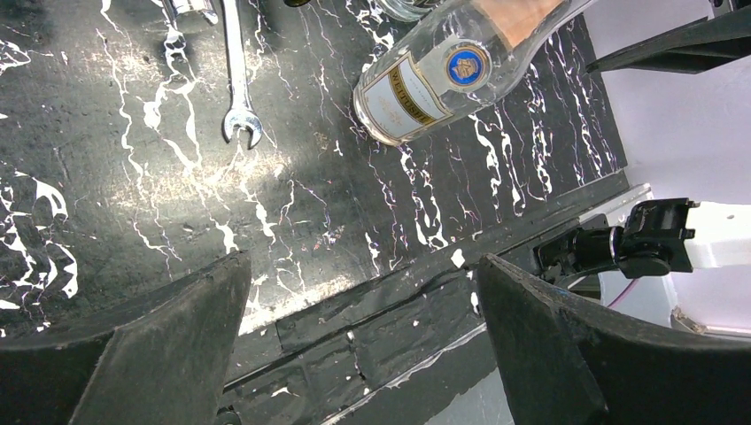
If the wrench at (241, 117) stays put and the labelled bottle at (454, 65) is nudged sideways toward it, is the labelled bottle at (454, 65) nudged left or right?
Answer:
Left.
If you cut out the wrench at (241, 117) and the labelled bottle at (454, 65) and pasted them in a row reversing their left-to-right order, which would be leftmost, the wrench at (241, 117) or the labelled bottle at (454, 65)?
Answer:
The labelled bottle.
